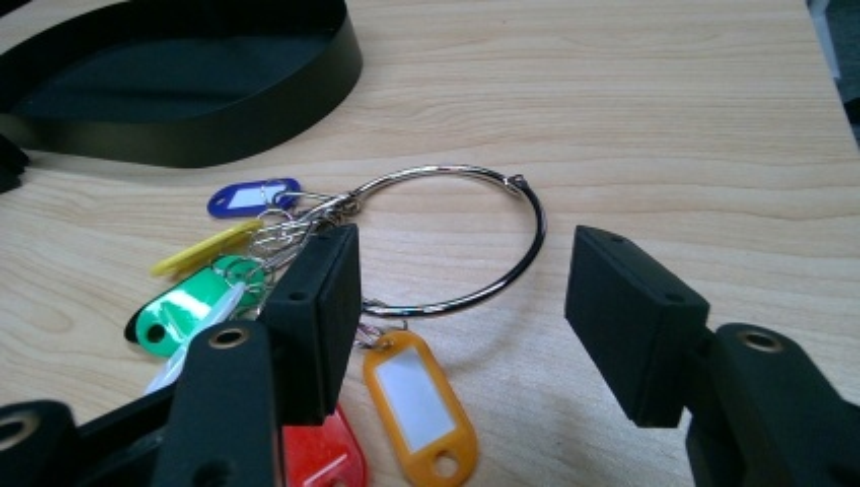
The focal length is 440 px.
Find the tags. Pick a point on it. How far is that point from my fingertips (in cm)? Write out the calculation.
Where the fingertips would meet: pixel (463, 277), depth ≈ 11.2 cm
Tags: pixel (416, 396), depth ≈ 12.7 cm
Ahead = object depth − fingertip depth = 12.7 − 11.2 = 1.5 cm
Right of the fingertips ≈ -1.2 cm
Down from the fingertips ≈ 3.5 cm
Distance = √(ahead² + right² + down²) = √(1.5² + (-1.2)² + 3.5²) = 4.0 cm
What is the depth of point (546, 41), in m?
0.249
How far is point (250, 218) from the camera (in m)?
0.199
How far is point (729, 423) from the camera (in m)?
0.064
